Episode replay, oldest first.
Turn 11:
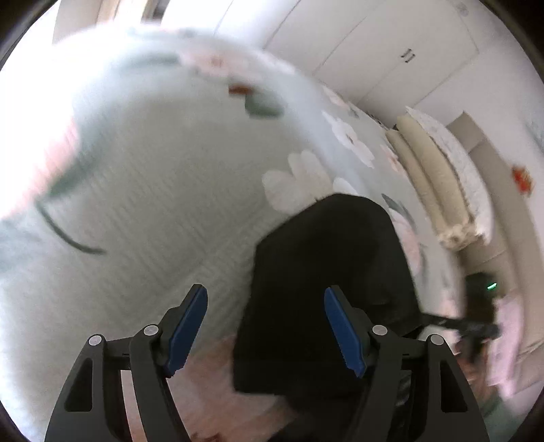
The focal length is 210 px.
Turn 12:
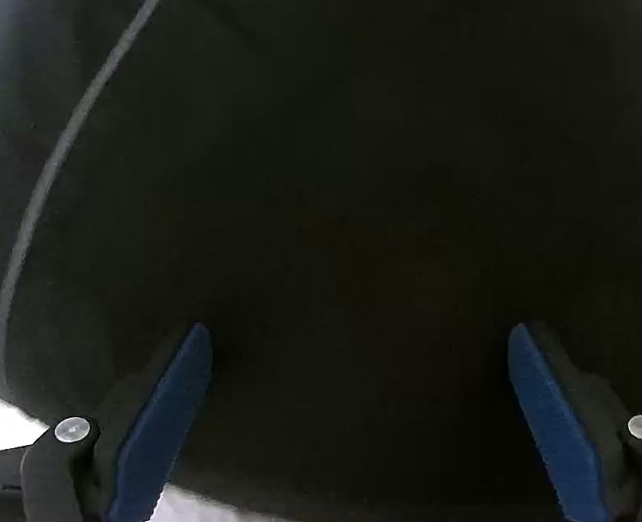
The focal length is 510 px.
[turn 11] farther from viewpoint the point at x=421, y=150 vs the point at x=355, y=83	The point at x=355, y=83.
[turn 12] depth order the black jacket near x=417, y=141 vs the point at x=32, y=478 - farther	The black jacket near x=417, y=141.
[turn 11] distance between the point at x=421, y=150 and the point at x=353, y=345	38.7 in.
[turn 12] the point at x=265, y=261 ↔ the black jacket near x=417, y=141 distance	2.2 in.
